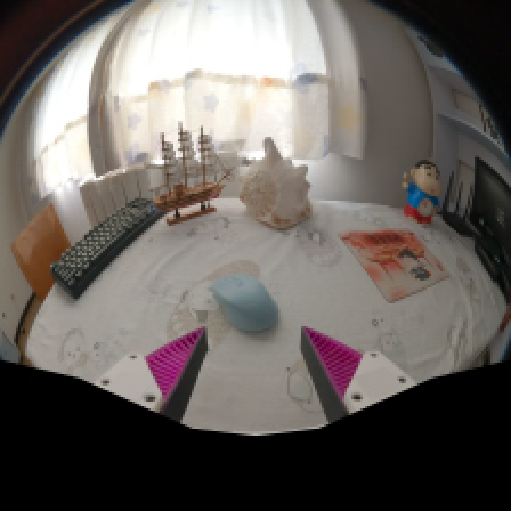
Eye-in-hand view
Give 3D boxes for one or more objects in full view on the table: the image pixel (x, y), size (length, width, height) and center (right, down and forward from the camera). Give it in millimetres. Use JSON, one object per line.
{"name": "light blue computer mouse", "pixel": [242, 299], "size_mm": [78, 55, 38], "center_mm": [-13, 62, 246]}

